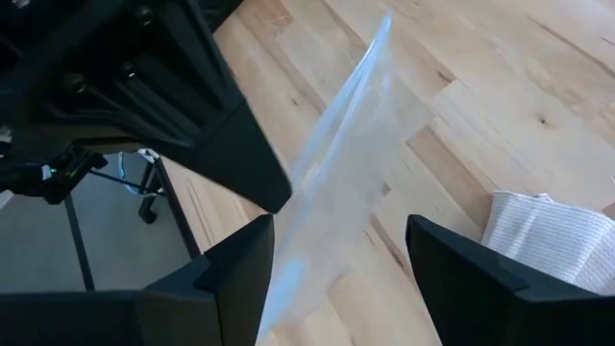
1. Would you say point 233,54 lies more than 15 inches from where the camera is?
Yes
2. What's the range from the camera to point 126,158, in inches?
It's about 65.4 inches away.
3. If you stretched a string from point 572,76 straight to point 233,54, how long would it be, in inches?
The distance is about 17.2 inches.
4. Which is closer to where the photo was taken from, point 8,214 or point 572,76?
Point 572,76, it seems.
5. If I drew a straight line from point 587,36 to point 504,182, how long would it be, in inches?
Straight line: 6.2 inches.
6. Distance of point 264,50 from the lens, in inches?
About 18.4 inches.
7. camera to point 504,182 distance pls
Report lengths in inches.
I'd say 12.0 inches.
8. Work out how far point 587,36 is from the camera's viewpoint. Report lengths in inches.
About 11.6 inches from the camera.
